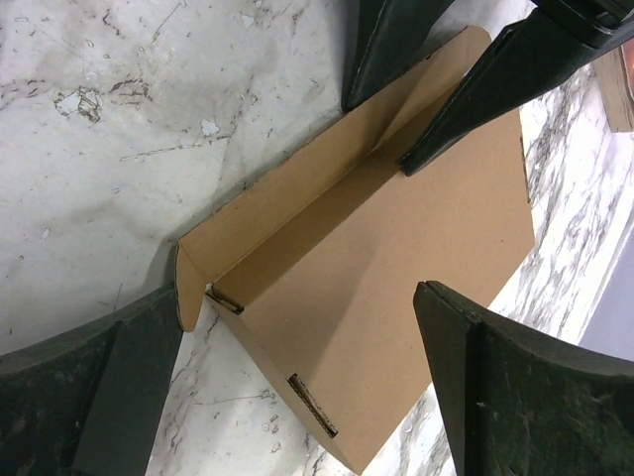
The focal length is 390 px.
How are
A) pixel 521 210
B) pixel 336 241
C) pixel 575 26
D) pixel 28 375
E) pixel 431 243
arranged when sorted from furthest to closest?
1. pixel 521 210
2. pixel 431 243
3. pixel 336 241
4. pixel 575 26
5. pixel 28 375

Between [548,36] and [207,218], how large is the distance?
0.129 m

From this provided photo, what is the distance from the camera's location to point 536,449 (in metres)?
0.072

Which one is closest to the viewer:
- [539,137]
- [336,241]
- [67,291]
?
[67,291]

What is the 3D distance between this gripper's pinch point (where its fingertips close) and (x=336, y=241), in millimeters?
25

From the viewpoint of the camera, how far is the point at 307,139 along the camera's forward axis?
0.179 m

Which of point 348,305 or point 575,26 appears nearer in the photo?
point 575,26

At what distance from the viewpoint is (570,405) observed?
0.201 feet

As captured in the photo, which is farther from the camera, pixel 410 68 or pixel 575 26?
pixel 410 68

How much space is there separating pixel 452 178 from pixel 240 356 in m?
0.137

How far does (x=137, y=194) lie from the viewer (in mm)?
139

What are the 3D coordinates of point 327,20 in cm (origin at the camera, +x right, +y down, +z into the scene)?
(0.4, -9.7, 17.1)

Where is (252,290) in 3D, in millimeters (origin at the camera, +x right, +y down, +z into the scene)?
(-25, 19, 147)

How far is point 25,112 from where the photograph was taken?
0.375ft

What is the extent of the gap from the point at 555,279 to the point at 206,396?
1.272 ft

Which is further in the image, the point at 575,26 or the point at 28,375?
the point at 575,26

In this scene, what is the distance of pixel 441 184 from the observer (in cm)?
19.6

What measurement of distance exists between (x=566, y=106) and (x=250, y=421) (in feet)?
1.171

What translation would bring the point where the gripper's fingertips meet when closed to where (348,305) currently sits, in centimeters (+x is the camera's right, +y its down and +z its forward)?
(2.0, 1.1, 2.2)

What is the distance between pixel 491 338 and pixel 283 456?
0.170 meters

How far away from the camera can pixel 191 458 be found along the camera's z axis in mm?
177

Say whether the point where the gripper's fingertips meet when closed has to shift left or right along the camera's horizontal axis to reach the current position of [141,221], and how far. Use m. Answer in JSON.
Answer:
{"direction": "left", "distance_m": 0.058}

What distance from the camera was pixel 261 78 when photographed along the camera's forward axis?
0.518ft

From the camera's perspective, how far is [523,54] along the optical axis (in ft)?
0.392

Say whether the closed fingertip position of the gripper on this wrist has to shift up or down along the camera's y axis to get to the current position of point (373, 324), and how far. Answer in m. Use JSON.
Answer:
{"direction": "down", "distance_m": 0.022}

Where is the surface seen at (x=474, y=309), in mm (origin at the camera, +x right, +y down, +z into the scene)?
(43, 20, 108)

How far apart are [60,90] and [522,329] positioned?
148 mm
